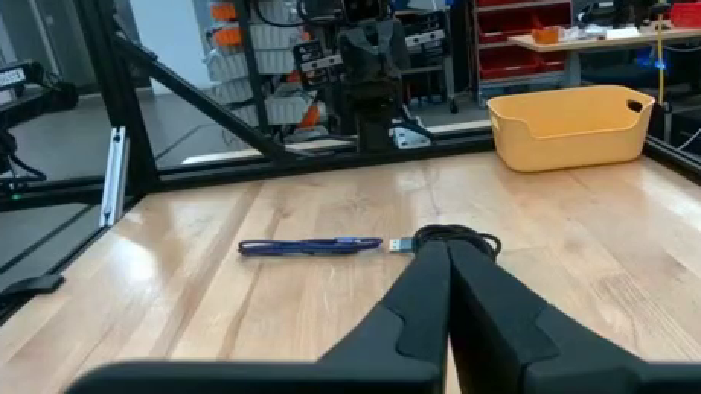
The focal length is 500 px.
camera-to-spot at pixel (x=156, y=2) distance: 4.8 m
camera-to-spot at pixel (x=262, y=245) distance: 0.5 m
camera-to-spot at pixel (x=491, y=9) distance: 4.1 m
camera-to-spot at pixel (x=156, y=119) distance: 5.1 m
camera-to-spot at pixel (x=244, y=46) distance: 2.6 m
camera-to-spot at pixel (x=403, y=55) distance: 0.5 m
3D distance between the spot at pixel (x=491, y=9) and the spot at pixel (x=244, y=46): 2.4 m
